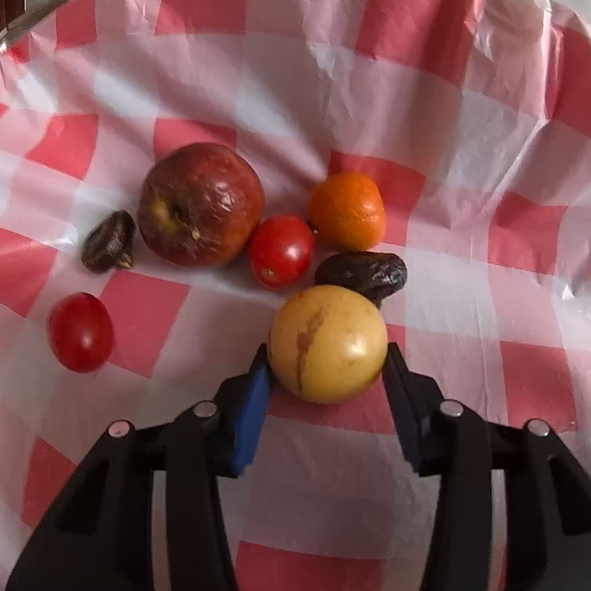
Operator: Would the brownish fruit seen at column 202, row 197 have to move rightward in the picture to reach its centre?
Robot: Yes
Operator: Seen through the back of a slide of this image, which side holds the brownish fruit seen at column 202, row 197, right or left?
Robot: Right
